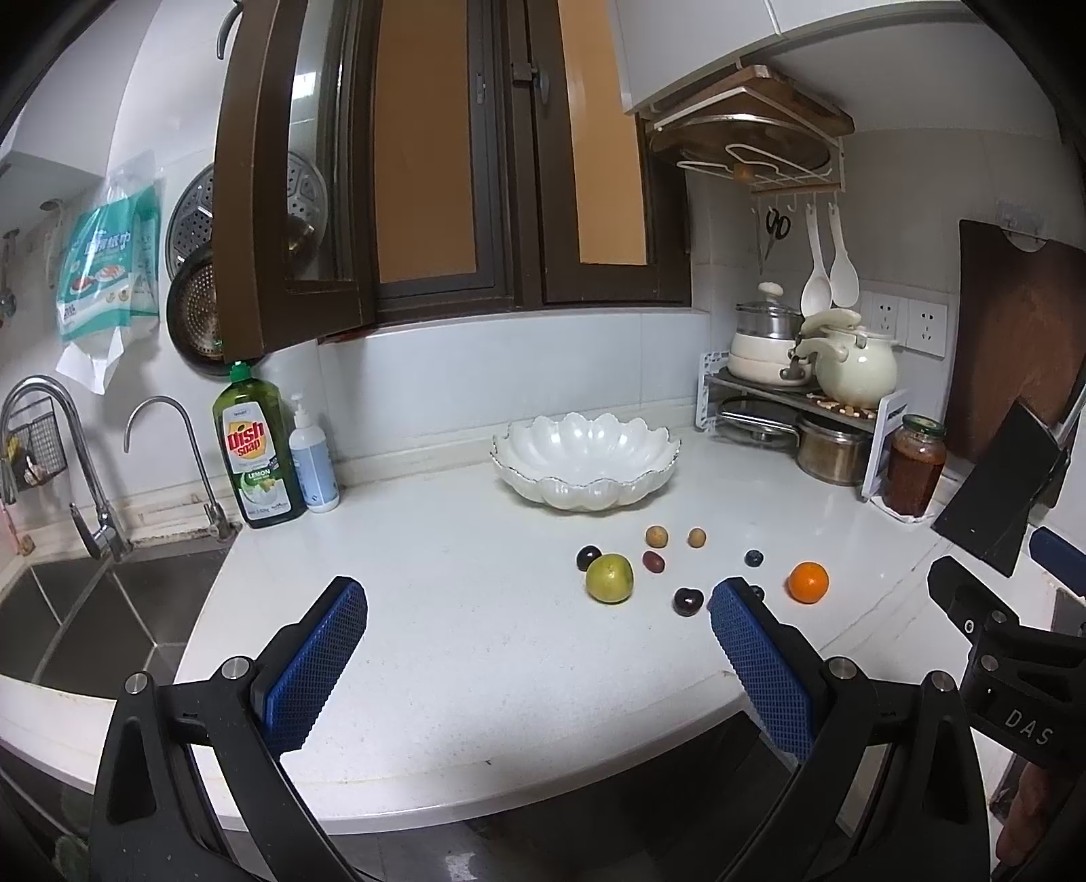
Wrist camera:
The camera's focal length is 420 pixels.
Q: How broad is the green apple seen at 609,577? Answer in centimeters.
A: 4.7 centimeters
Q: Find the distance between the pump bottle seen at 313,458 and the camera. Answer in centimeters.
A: 55.6 centimeters
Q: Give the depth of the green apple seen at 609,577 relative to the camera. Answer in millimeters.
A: 380 millimeters
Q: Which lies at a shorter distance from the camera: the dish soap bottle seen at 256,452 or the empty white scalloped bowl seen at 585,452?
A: the dish soap bottle
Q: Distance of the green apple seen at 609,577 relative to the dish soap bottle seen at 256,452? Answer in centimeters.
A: 50.8 centimeters
